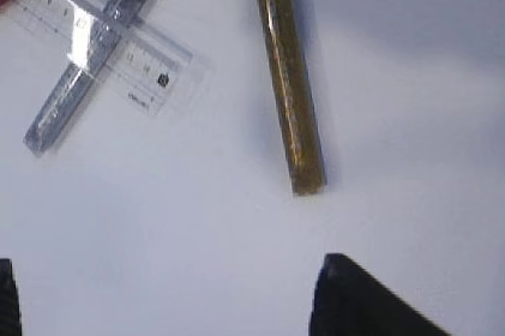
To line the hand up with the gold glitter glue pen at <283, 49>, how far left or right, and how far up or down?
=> right 2.3 inches and up 0.2 inches
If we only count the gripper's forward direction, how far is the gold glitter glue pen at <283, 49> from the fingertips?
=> 6.1 inches
